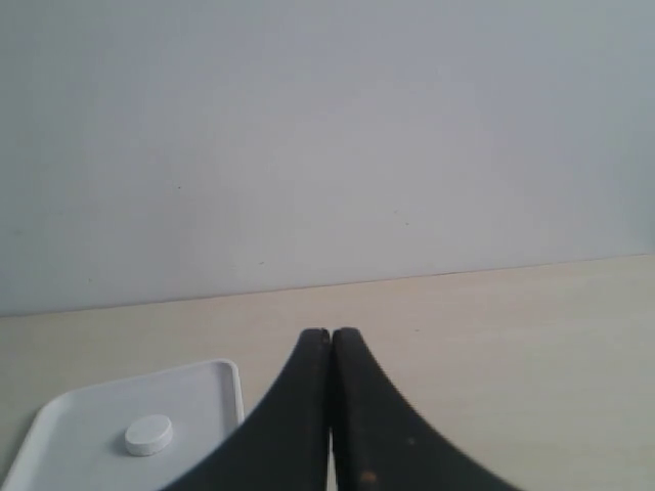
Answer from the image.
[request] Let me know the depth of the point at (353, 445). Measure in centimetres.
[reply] 7.2
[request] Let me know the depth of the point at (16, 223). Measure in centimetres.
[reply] 68.8
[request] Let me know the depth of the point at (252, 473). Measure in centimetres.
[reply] 6.4
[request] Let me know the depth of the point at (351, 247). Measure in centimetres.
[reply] 71.7
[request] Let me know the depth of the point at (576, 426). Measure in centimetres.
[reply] 43.3
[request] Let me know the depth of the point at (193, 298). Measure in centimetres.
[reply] 73.9
